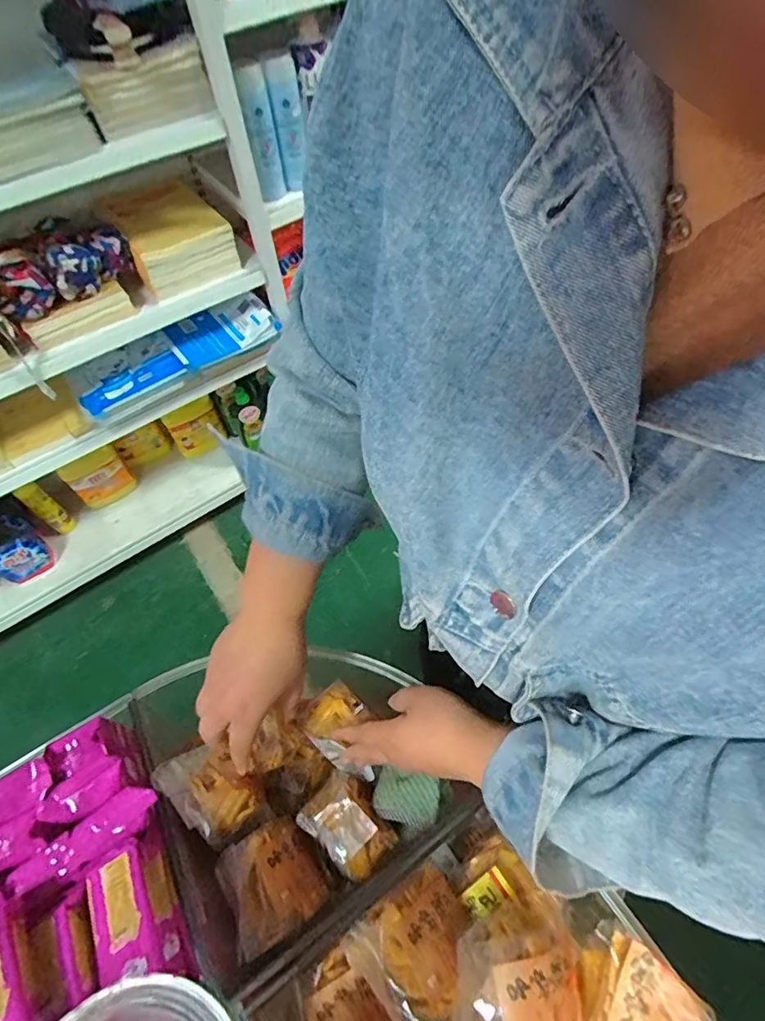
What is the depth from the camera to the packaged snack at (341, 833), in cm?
49.4
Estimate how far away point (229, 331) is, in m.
1.114
